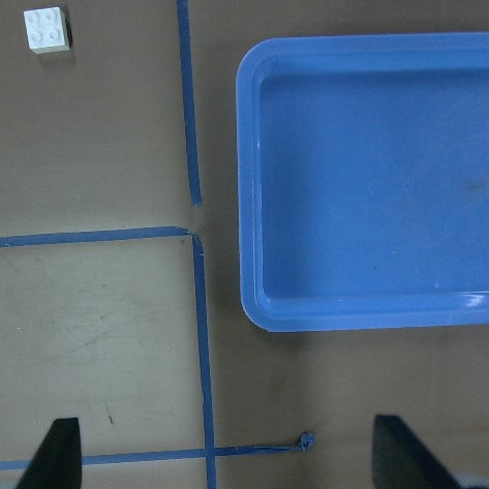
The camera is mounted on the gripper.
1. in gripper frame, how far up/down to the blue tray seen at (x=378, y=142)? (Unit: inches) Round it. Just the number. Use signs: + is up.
5
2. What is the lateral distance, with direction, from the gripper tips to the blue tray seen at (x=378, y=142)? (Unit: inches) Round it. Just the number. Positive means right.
6
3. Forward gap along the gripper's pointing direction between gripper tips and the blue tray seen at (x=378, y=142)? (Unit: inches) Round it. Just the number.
13
